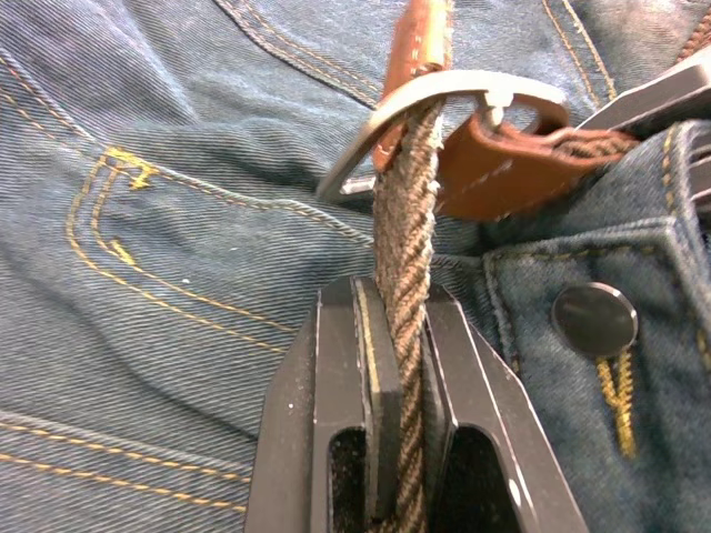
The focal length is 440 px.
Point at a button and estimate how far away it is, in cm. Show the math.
Pixel: (596, 321)
Edge pixels: (554, 325), (637, 315)
Apparent span = √((637 - 554)² + (325 - 315)²) = 84 px
Actual span ≈ 1.5 cm
Depth = focal length × actual span / apparent span = 440 × 1.5 / 84 = 7.9 cm
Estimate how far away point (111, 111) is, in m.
0.126
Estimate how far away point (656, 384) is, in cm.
7.5
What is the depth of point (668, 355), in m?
0.074
